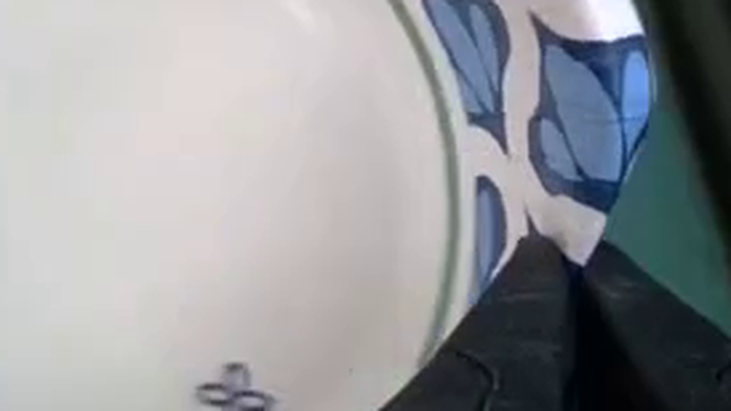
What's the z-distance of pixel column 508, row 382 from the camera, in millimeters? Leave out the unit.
68
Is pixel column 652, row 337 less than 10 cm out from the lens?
yes
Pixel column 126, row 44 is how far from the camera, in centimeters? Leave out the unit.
14.2
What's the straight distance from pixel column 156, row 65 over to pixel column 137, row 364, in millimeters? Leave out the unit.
49
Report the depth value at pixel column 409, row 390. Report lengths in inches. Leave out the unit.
2.7
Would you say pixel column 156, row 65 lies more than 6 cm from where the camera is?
yes
